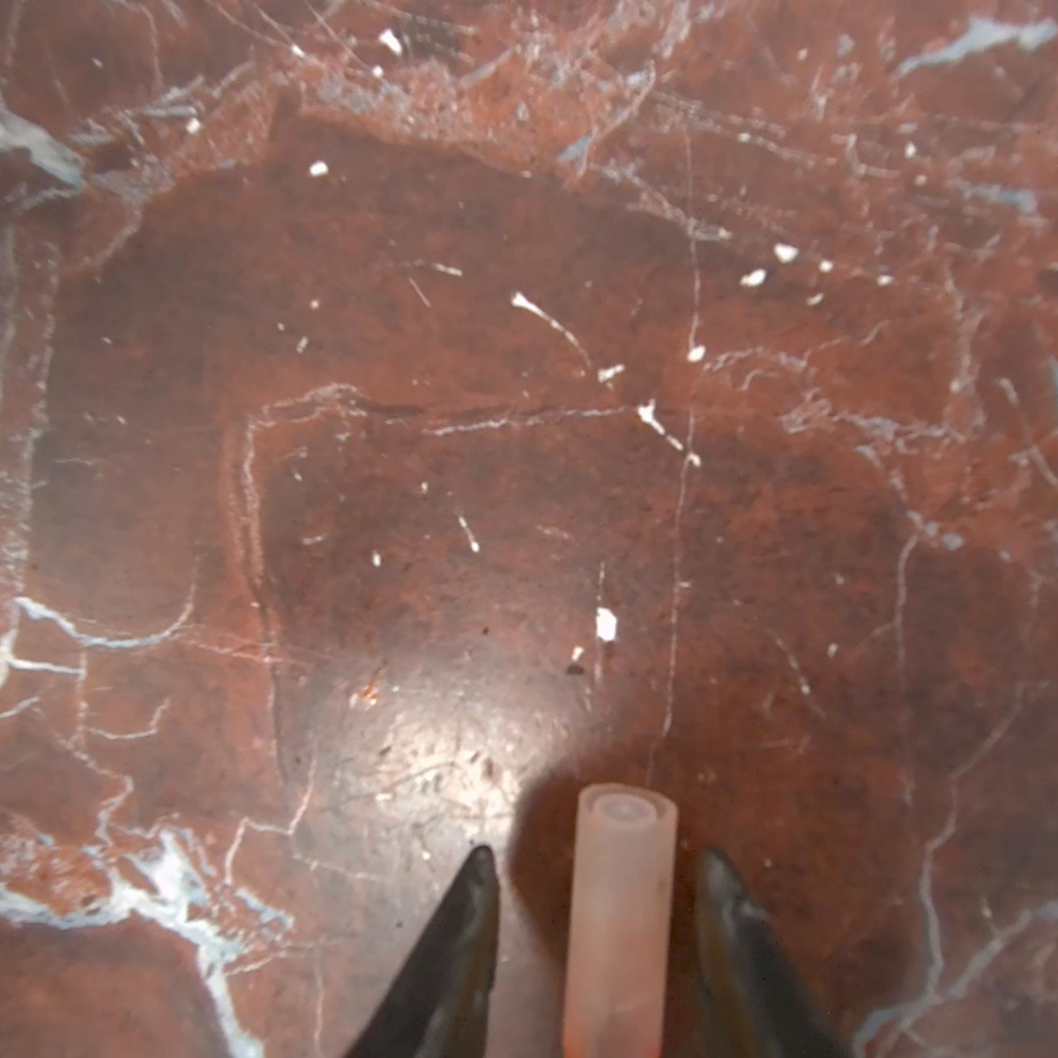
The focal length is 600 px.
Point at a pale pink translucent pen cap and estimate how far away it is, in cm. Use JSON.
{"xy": [624, 817], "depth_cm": 9.3}
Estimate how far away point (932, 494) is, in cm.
9.2
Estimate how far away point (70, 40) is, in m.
0.127
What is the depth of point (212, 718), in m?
0.115
